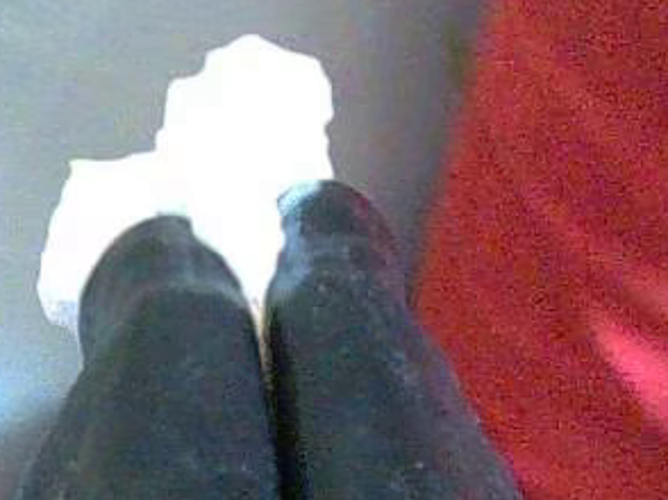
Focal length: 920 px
Which is at less depth: the spot at pixel (369, 342) or the spot at pixel (550, 330)?
spot at pixel (369, 342)
Please compare the spot at pixel (228, 362) and the spot at pixel (605, 303) and say which is nearer to the camera.
spot at pixel (228, 362)
what depth is the spot at pixel (21, 107) at
(in centimetres) Just the number.
33.2
Distance from the spot at pixel (605, 303) to the spot at pixel (550, 330)? (in centimetres) Just the number.
2.9
Report the depth value at the spot at pixel (5, 30). (in centimetres) Just the number.
30.5
